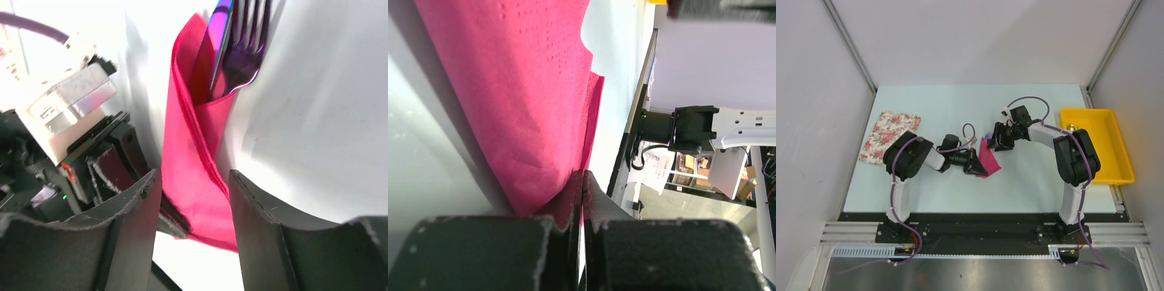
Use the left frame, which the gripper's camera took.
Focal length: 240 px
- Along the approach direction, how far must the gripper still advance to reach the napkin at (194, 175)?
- around 2.4 cm
